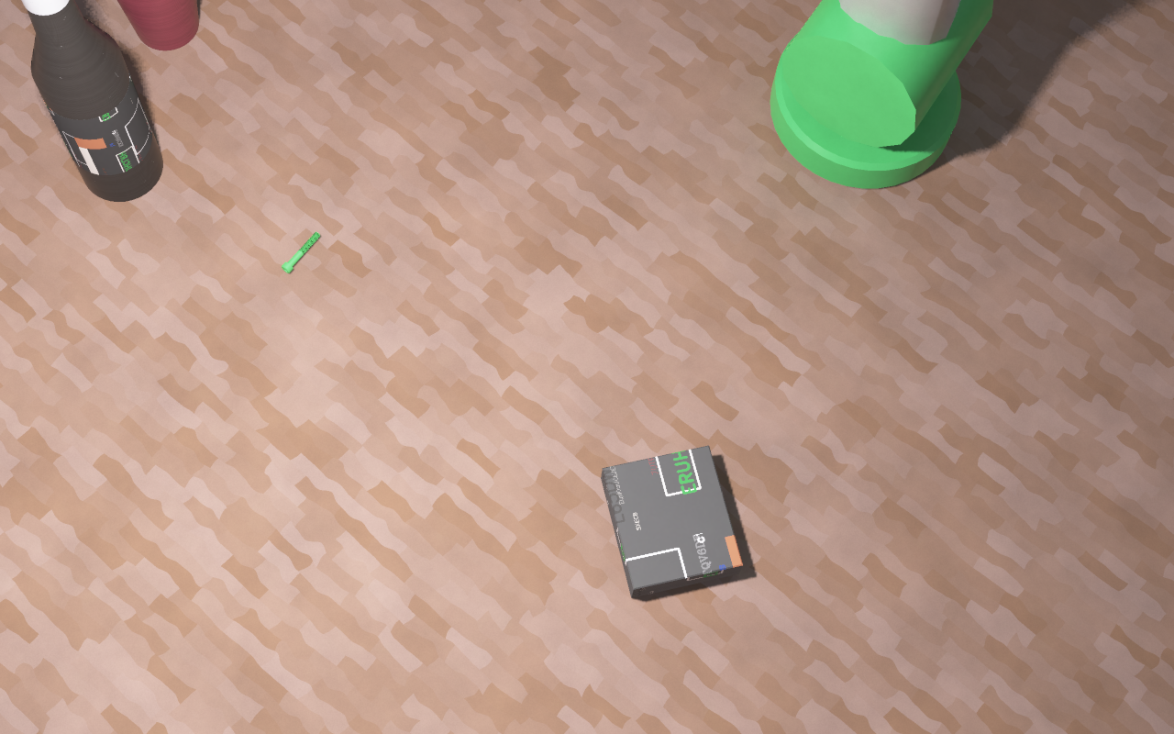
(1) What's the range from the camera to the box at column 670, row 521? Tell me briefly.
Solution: Maybe 109.9 centimeters.
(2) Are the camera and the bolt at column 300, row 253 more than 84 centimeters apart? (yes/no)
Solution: Yes
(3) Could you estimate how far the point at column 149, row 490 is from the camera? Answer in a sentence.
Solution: The point at column 149, row 490 sits about 111.8 centimeters away.
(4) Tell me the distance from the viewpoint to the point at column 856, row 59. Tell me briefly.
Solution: 110.8 centimeters from the camera.
